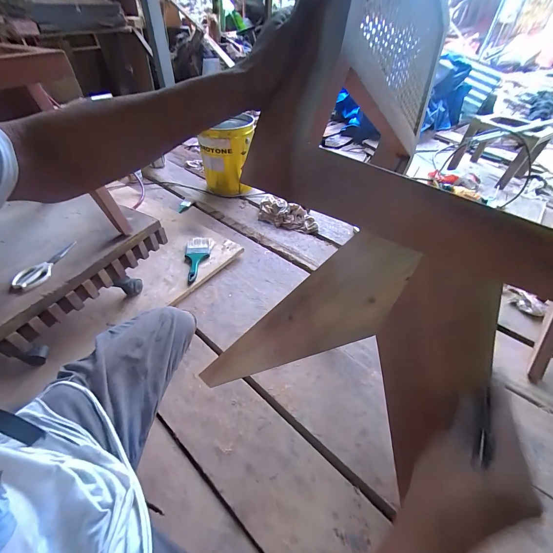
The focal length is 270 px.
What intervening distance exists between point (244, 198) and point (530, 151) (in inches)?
79.30

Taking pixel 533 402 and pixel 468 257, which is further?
pixel 533 402

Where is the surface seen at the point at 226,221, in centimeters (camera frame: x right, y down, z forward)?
(-25.5, -28.0, 138.4)

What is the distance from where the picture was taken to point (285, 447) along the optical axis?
65.5 cm

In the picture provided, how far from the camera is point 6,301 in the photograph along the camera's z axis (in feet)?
2.261

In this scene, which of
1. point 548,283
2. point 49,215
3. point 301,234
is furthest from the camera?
point 301,234

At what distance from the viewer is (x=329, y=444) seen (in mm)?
658

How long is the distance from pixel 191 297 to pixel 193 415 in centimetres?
40.0

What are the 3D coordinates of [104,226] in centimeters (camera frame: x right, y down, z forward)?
(-57.4, -16.6, 91.1)

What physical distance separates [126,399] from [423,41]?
0.921 meters

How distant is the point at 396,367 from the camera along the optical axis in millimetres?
309

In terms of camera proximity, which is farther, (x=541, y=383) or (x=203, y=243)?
(x=203, y=243)

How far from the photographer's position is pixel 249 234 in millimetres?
1305

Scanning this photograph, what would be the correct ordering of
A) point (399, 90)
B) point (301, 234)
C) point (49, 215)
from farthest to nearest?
point (301, 234) > point (49, 215) > point (399, 90)

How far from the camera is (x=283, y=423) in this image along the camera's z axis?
693 millimetres

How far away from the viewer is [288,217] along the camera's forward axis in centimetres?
133.3

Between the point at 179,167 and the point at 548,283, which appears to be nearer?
the point at 548,283

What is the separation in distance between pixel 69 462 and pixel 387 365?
0.450 metres

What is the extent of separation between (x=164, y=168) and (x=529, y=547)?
7.181 feet

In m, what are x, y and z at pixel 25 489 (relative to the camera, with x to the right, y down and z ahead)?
(-0.305, 0.259, 0.332)

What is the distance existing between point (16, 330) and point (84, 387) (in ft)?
1.172

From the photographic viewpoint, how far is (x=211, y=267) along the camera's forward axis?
1068mm

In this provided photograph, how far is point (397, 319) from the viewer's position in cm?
30.8
